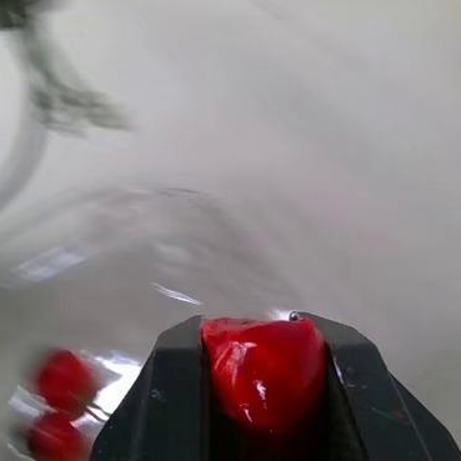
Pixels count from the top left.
(1) Please work out how wide the red cherry at (64, 382) is.
A: 1.7 inches
B: 3.7 inches
C: 2.5 inches
D: 1.1 inches
Solution: D: 1.1 inches
(2) What depth would a depth sensor at the camera report for the red cherry at (64, 382)?
A: 9.6 inches
B: 4.8 inches
Solution: A: 9.6 inches
